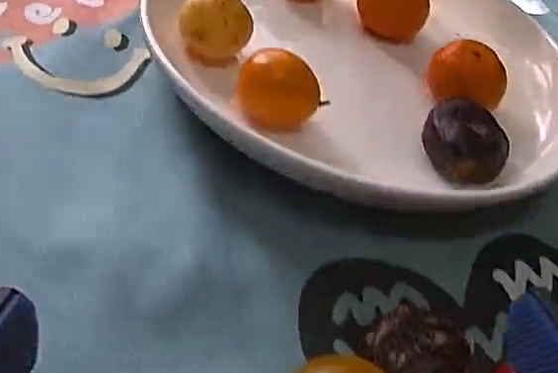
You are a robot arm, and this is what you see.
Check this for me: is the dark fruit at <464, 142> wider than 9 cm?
No
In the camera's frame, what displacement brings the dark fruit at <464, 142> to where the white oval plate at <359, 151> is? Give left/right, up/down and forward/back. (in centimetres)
4.6 left; 0.5 down; 1.8 forward
